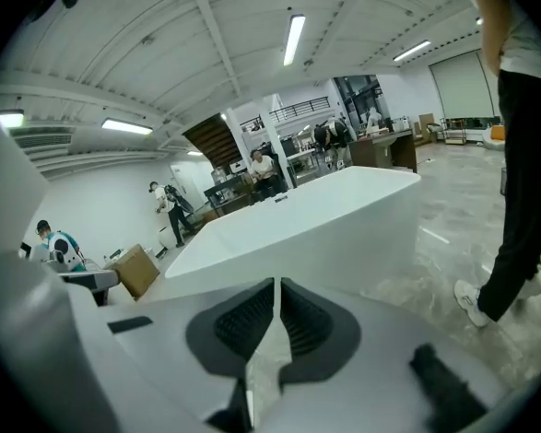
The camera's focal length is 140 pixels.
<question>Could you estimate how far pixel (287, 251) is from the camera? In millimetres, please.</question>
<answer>551</answer>
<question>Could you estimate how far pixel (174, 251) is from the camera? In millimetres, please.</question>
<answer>2893</answer>
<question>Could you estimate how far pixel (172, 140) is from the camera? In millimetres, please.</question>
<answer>3715</answer>
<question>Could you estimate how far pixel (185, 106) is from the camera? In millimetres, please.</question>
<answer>2425</answer>
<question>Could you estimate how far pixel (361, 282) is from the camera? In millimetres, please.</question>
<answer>657</answer>
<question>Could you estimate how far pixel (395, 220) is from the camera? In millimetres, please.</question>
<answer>520</answer>
